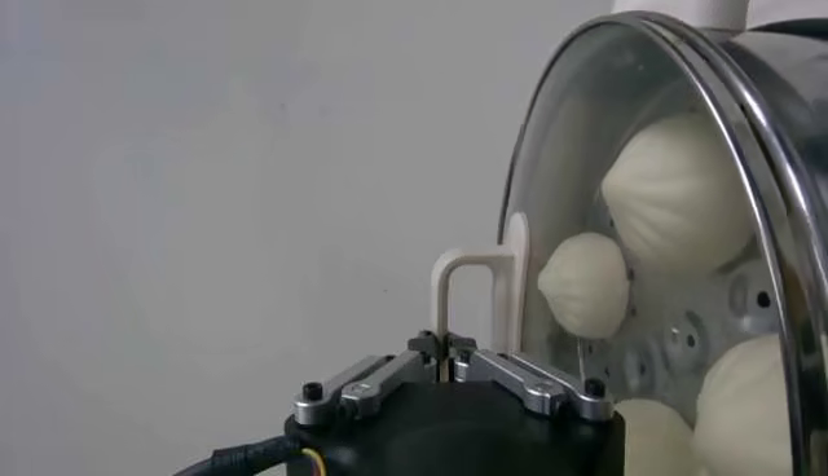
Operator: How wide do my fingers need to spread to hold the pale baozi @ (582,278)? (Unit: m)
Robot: Around 0.062 m across.
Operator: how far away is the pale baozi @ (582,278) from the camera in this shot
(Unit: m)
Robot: About 0.290 m.
